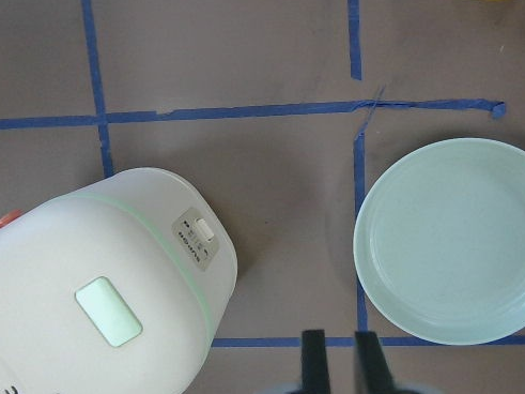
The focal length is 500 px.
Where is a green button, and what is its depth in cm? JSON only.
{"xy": [98, 298], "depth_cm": 31.2}
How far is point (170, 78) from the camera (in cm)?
46.5
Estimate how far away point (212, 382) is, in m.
0.533
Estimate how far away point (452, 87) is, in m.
0.449
